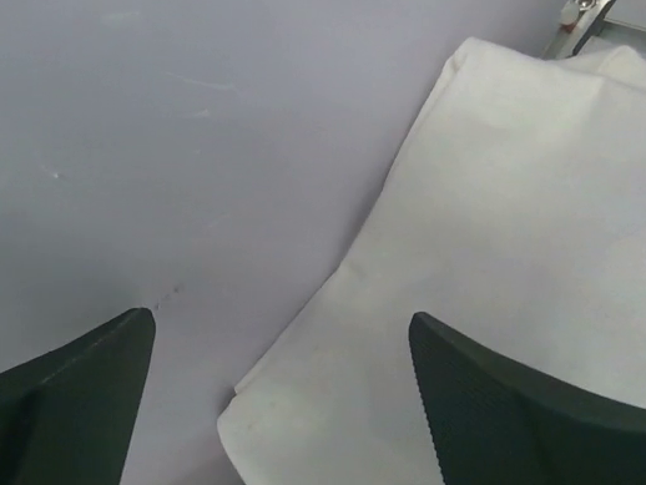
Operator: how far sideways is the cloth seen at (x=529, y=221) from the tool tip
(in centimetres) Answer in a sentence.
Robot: The lateral shift required before the jaws line up with the cloth seen at (x=529, y=221) is 9.3 centimetres to the right.
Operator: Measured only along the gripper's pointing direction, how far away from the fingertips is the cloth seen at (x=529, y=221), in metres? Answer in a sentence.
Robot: Projected onto the approach axis, the distance from the fingertips to the cloth seen at (x=529, y=221) comes to 0.046 metres.
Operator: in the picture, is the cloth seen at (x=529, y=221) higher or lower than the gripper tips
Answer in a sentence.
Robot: In the picture, the cloth seen at (x=529, y=221) appears higher than the gripper tips.
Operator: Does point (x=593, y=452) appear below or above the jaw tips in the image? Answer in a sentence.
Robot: Point (x=593, y=452) appears below the jaw tips in the image.
